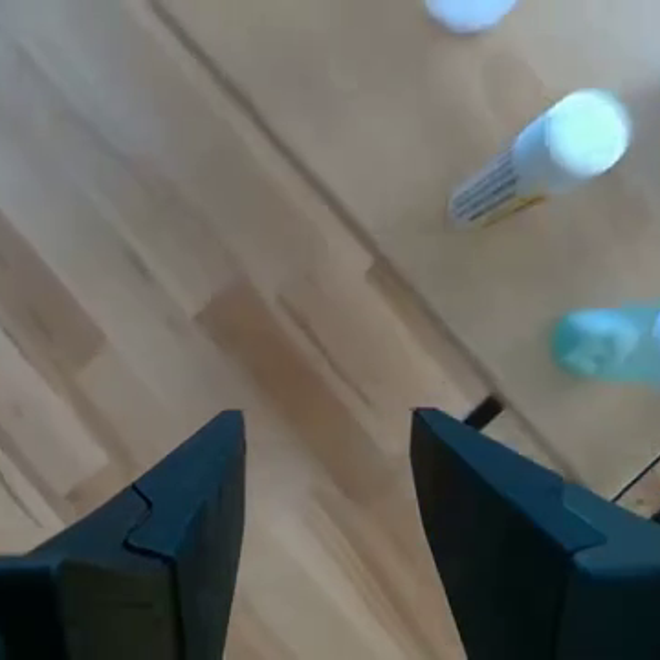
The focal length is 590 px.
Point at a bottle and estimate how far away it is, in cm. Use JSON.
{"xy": [569, 147], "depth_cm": 12.6}
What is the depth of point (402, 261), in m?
0.198
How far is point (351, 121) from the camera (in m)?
0.199
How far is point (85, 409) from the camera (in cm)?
33.7
